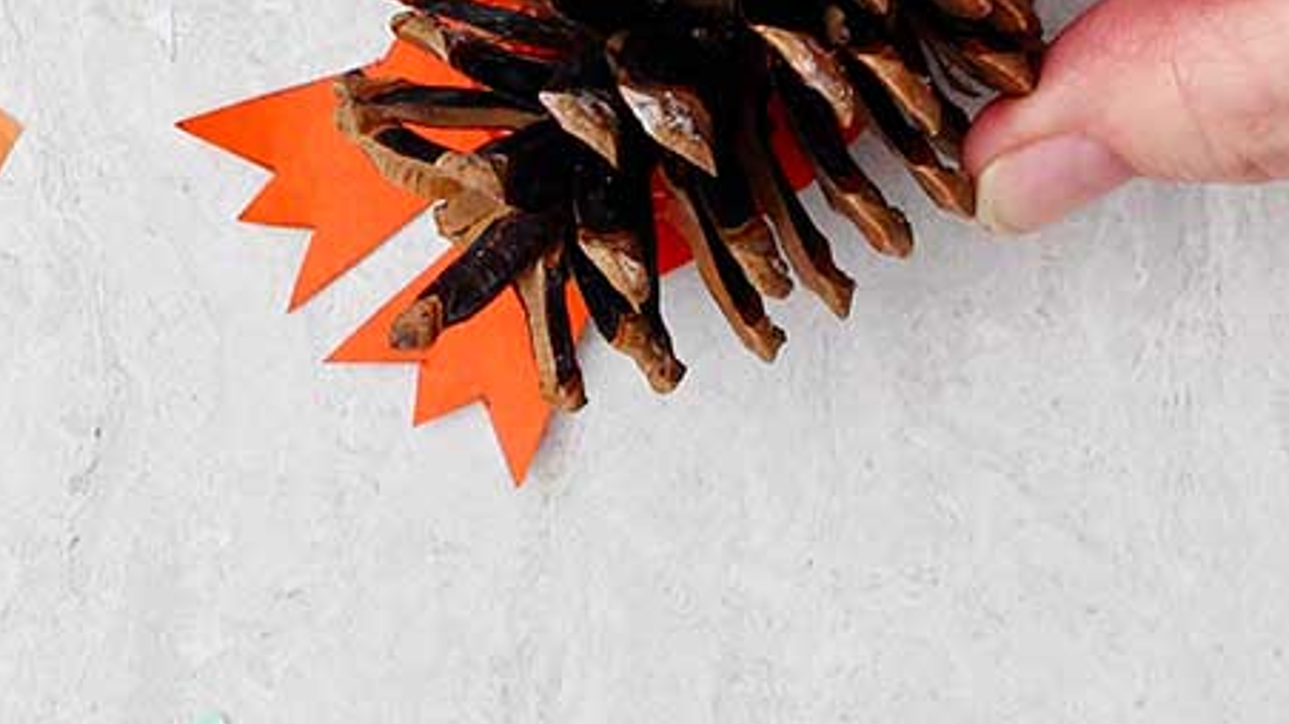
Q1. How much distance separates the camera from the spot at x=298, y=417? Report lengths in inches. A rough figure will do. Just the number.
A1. 20

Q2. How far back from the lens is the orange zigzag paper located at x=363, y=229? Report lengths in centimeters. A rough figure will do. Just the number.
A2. 50

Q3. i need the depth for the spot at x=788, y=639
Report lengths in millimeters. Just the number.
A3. 499

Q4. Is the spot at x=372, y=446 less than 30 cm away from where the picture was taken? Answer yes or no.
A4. No

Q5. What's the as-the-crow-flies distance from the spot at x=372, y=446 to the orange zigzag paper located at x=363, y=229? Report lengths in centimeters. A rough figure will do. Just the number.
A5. 2

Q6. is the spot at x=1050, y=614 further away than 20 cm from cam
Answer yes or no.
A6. Yes

